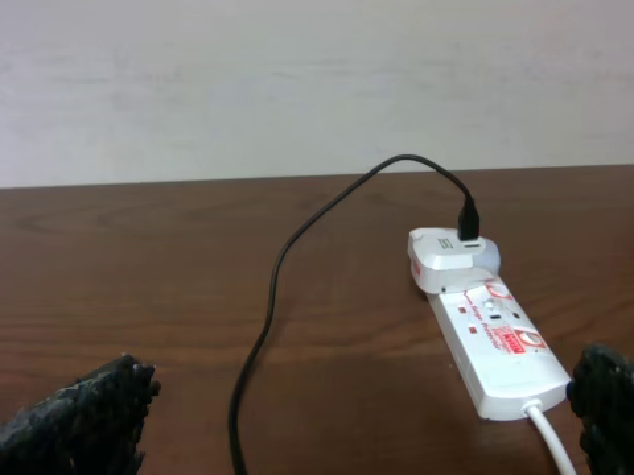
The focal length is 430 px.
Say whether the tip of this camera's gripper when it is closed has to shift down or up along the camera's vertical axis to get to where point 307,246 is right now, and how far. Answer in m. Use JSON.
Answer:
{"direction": "up", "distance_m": 0.025}

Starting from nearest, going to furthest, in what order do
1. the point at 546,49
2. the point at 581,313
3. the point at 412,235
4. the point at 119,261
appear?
the point at 581,313, the point at 412,235, the point at 119,261, the point at 546,49

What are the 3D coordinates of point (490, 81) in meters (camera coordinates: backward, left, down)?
(-0.566, -0.238, -0.214)

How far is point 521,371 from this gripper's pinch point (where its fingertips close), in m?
0.226

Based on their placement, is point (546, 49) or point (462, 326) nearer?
point (462, 326)

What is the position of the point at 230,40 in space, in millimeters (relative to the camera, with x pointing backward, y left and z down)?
(-530, 105, -242)

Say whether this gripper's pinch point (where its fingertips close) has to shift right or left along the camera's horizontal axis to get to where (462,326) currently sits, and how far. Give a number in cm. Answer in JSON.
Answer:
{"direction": "right", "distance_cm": 10.2}

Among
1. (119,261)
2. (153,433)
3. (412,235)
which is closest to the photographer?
(153,433)

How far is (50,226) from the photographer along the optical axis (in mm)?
533

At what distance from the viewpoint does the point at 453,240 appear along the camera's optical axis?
1.144 feet

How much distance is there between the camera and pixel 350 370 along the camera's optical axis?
316mm

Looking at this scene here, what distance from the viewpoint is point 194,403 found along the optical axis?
0.300 m

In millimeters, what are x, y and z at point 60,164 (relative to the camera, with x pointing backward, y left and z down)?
(-601, 345, -99)

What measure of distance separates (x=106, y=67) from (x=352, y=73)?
304 millimetres

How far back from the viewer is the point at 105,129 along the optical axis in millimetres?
579

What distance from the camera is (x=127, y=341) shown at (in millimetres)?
356

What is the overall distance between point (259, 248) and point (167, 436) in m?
0.223

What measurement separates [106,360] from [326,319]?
17.3 cm

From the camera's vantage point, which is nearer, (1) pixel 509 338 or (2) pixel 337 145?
(1) pixel 509 338

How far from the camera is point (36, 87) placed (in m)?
0.550

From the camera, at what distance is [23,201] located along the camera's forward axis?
0.595 meters

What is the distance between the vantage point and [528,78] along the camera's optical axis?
566 millimetres

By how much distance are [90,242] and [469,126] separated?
0.509 m

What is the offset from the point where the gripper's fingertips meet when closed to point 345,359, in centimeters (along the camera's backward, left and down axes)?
(-23.1, -1.6, 5.8)

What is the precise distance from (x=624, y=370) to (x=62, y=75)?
0.635 m

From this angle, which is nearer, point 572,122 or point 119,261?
point 119,261

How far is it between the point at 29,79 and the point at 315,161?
0.365 m
